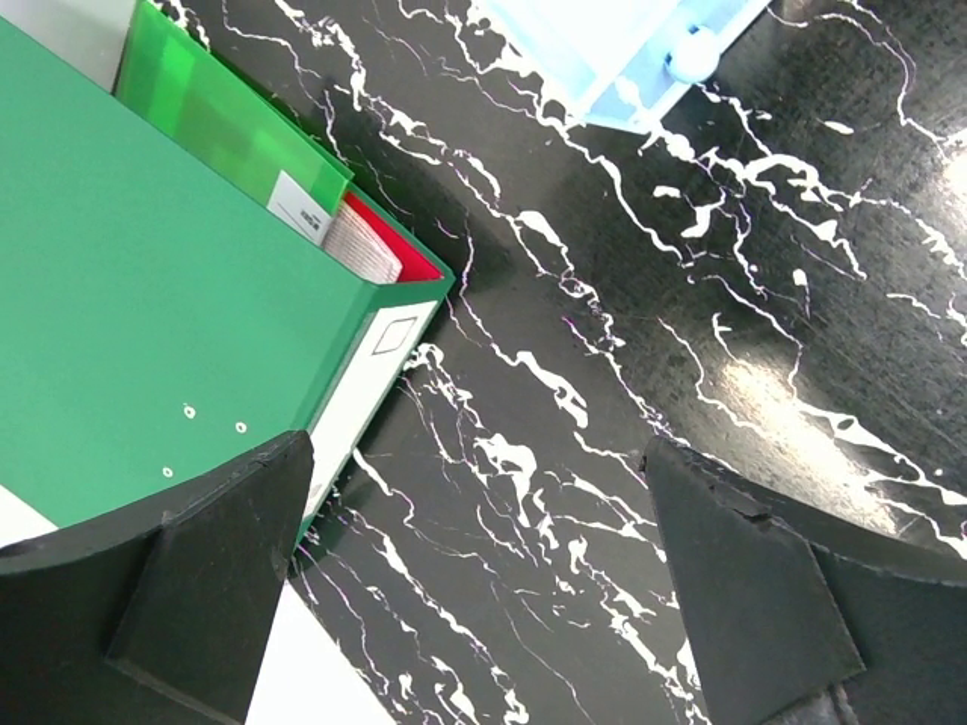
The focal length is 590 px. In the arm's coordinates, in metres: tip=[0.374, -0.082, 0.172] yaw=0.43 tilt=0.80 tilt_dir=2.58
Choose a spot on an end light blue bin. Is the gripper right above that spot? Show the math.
End light blue bin: pixel (620, 59)
Spot straight below the gripper: (644, 346)
Gap right in the picture ~ 0.006 m (measured parallel to the ground, though from here the point appears left of the landing spot)
Gap up in the picture ~ 0.108 m
Picture right, in the arm's axes = (cos(yaw), sin(yaw)) = (cos(0.43), sin(0.43)) = (0.909, 0.417)
Picture up, in the arm's axes = (-sin(yaw), cos(yaw)) = (-0.417, 0.909)
Move = gap right * picture right + gap up * picture up = 0.006 * (0.909, 0.417) + 0.108 * (-0.417, 0.909) = (-0.040, 0.101) m
Target = tip + move = (0.374, -0.082) + (-0.040, 0.101) = (0.334, 0.019) m
Distance to move = sqrt((-0.040)**2 + 0.101**2) = 0.109 m
Lined up (within 0.02 m)? 0.109 >= 0.02, so no
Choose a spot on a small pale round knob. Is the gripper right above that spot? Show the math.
Small pale round knob: pixel (692, 59)
Spot straight below the gripper: (644, 346)
Gap right in the picture ~ 0.022 m
Gap up in the picture ~ 0.115 m
Picture right, in the arm's axes = (cos(yaw), sin(yaw)) = (cos(0.43), sin(0.43)) = (0.909, 0.417)
Picture up, in the arm's axes = (-sin(yaw), cos(yaw)) = (-0.417, 0.909)
Move = gap right * picture right + gap up * picture up = 0.022 * (0.909, 0.417) + 0.115 * (-0.417, 0.909) = (-0.028, 0.114) m
Target = tip + move = (0.374, -0.082) + (-0.028, 0.114) = (0.346, 0.032) m
Distance to move = sqrt((-0.028)**2 + 0.114**2) = 0.117 m
Lined up (within 0.02 m)? 0.117 >= 0.02, so no
